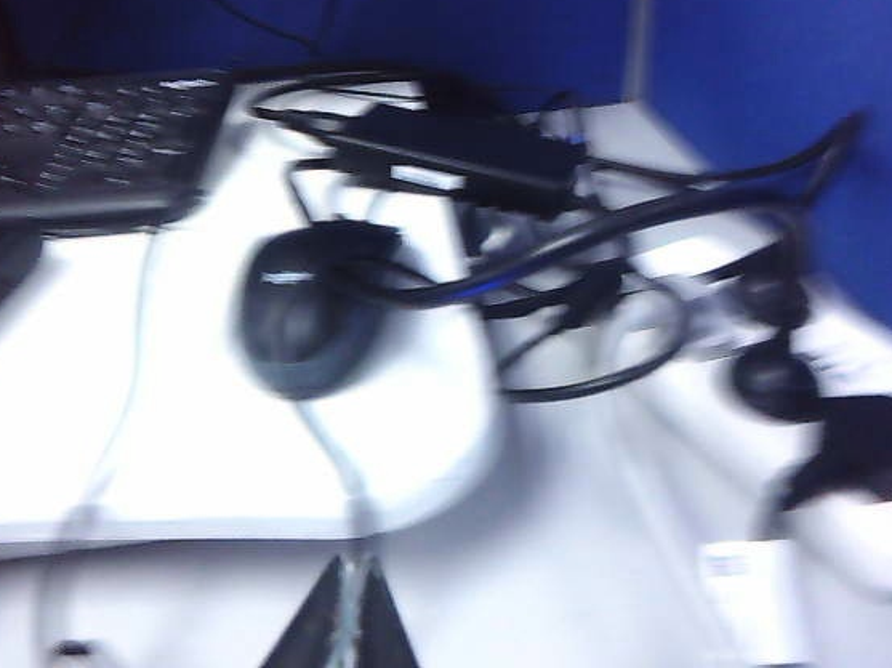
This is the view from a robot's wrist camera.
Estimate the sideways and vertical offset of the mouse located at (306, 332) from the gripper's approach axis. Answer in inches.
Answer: Left: 1.3in; down: 2.6in.
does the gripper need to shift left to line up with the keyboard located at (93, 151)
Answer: Yep.
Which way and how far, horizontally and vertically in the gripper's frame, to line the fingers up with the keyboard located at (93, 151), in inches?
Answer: Left: 7.2in; down: 2.9in.
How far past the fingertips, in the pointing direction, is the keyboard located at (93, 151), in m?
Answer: Approx. 0.327m.
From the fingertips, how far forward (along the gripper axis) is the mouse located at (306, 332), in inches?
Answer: Approx. 5.6in.
